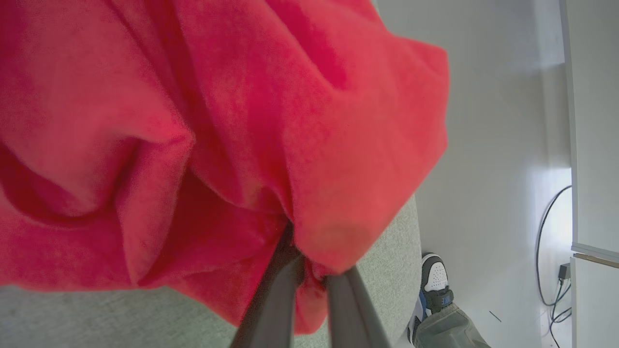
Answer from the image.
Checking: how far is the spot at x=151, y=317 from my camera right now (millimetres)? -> ~107 millimetres
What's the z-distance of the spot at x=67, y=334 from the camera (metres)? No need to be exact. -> ~0.10 metres
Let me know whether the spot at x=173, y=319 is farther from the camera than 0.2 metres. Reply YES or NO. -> NO
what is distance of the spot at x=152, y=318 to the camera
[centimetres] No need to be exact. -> ~11 centimetres
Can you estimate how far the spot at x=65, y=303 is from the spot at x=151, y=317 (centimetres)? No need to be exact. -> ~3 centimetres
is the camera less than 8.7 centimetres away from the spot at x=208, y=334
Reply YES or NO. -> NO
